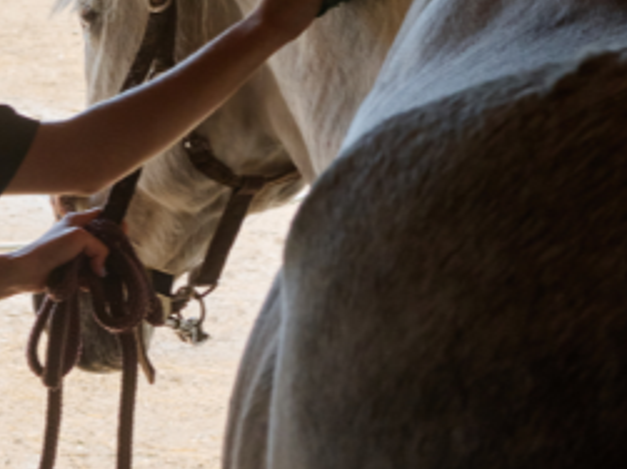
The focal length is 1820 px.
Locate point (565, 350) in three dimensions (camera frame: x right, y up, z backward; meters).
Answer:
(0.14, -0.07, -1.06)

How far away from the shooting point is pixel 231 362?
17.8 feet

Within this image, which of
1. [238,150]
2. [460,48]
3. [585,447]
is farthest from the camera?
[238,150]

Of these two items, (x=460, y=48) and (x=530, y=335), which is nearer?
(x=530, y=335)

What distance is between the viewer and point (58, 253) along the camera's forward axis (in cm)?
213

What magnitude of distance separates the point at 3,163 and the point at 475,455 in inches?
32.3

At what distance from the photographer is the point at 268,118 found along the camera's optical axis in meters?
2.40

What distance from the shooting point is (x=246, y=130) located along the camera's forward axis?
2.44 m

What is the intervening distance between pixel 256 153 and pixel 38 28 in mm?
5845

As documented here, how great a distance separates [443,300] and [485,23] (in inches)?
20.9

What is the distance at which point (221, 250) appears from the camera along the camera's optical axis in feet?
8.35

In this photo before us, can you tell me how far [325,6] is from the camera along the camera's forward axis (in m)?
1.96

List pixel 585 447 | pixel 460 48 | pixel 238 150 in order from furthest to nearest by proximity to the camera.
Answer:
pixel 238 150 > pixel 460 48 > pixel 585 447

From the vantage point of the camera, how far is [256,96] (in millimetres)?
2402

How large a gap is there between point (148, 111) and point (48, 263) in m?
0.36

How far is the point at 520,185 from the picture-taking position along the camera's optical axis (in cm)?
115

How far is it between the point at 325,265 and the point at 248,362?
0.87 ft

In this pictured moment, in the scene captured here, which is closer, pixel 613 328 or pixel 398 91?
pixel 613 328

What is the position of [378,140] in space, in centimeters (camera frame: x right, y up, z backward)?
(4, 7, -127)

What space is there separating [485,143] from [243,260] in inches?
192

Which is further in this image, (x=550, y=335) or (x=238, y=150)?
(x=238, y=150)

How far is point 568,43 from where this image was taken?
144 centimetres

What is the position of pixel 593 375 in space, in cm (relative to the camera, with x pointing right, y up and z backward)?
(16, -8, -104)
